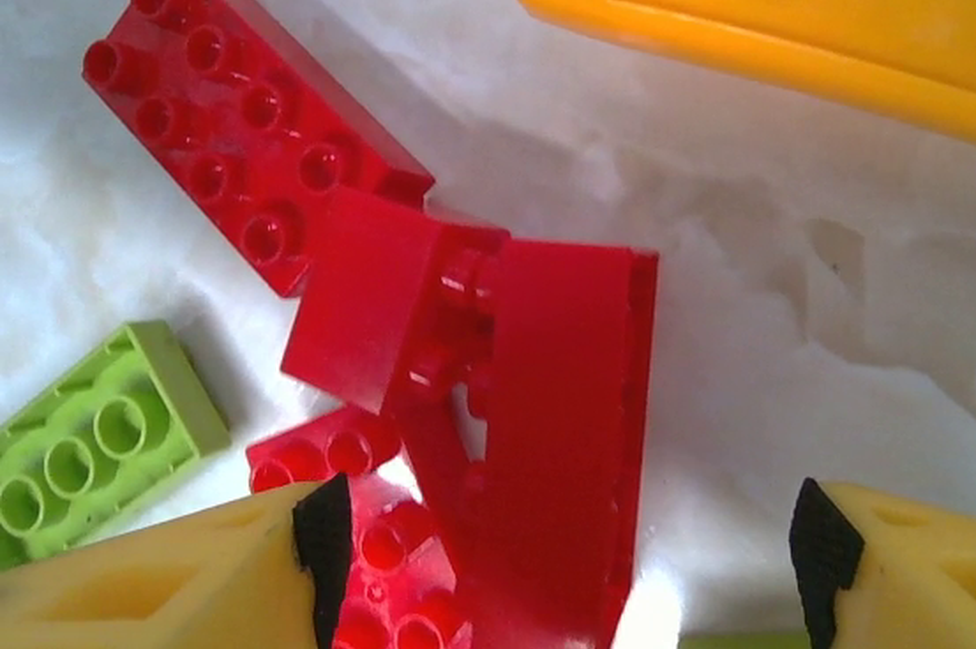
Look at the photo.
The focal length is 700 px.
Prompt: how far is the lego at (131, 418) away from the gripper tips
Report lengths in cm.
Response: 10.7

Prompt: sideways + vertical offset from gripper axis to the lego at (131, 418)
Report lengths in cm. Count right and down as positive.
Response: [-9.3, 2.3]

